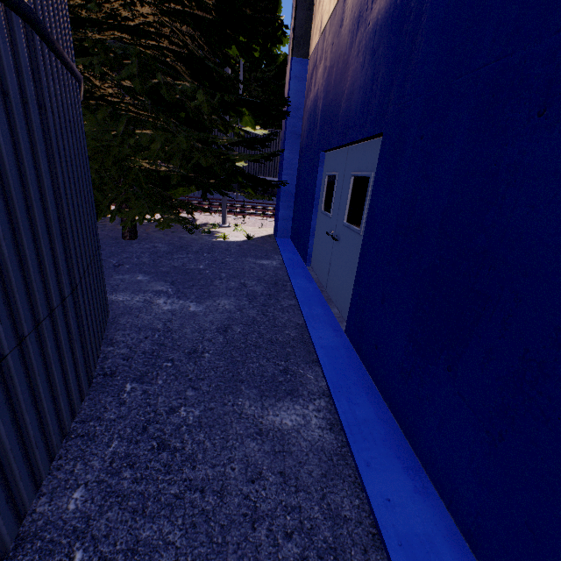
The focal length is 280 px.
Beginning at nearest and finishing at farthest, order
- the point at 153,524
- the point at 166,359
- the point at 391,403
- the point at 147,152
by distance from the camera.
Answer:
the point at 153,524, the point at 391,403, the point at 166,359, the point at 147,152

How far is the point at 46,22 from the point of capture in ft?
6.77

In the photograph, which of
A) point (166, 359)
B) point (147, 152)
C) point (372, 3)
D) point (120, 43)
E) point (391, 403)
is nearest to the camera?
point (391, 403)

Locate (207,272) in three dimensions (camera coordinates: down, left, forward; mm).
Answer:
(-173, 1520, 5824)

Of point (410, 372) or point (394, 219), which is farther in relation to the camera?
point (394, 219)

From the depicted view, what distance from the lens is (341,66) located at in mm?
4691

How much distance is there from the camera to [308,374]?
307cm

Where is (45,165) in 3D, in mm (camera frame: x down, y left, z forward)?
(-775, 1581, 1885)

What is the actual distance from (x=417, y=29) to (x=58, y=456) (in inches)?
177

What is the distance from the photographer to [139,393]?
261cm

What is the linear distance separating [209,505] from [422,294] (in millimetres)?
2106

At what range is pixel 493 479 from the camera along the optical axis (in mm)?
1529

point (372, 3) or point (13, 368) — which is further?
point (372, 3)

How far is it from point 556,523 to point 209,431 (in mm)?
2082

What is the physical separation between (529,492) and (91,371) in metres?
3.27

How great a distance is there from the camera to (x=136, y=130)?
5.75 m

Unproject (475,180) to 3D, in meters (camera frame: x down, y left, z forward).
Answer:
(-0.63, -1.22, 1.75)

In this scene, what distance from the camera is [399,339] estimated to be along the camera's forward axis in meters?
2.52

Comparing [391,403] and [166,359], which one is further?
[166,359]

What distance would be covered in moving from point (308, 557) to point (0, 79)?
10.1 feet

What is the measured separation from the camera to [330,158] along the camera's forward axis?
5496mm

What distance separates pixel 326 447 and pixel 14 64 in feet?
10.6

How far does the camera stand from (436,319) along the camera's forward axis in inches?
80.4
